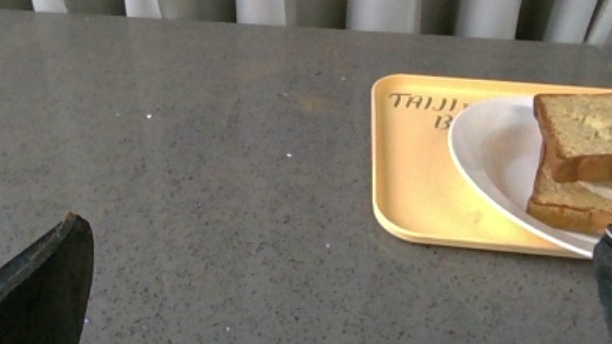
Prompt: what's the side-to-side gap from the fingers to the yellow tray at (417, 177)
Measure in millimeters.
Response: Right by 98 millimeters

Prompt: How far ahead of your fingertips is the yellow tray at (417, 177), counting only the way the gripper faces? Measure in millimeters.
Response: 323 millimeters

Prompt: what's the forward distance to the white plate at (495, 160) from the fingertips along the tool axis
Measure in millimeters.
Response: 321 millimeters

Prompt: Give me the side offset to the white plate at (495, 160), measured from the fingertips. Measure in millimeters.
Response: Right by 156 millimeters

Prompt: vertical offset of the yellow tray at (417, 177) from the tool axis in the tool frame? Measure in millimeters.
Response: Down by 226 millimeters

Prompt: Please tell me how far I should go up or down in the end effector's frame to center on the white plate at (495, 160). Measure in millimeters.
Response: Down by 208 millimeters

